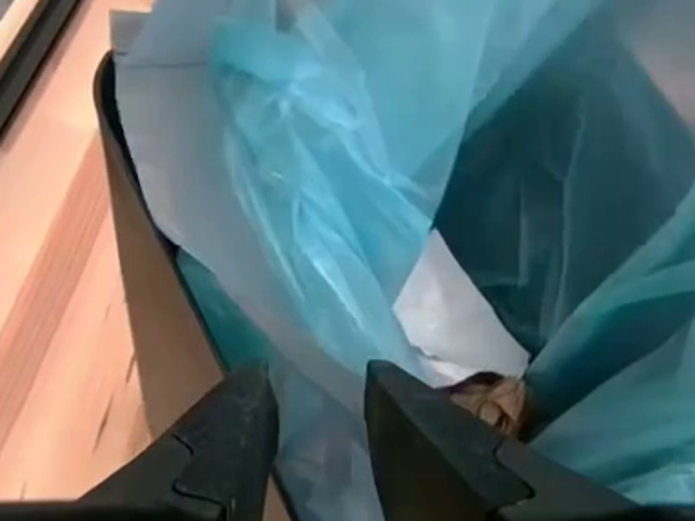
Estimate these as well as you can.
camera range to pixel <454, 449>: 72 millimeters
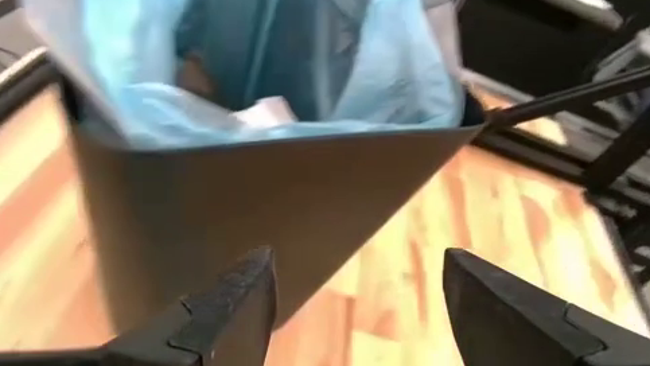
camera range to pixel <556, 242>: 558 millimeters
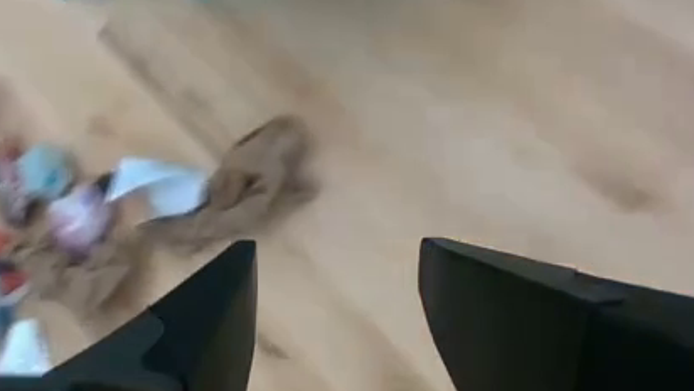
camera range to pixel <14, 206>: 425 millimeters
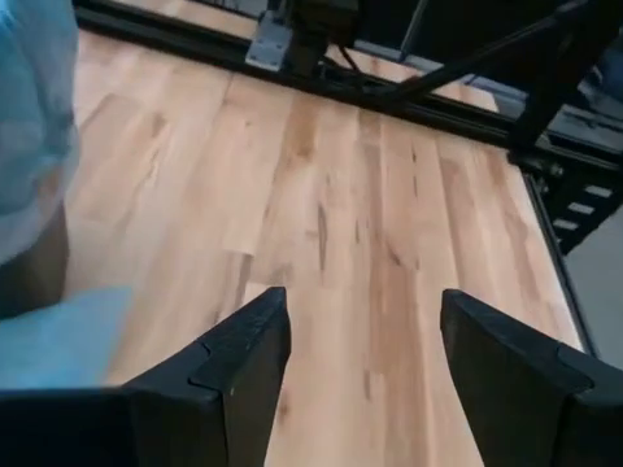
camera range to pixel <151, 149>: 478 millimeters
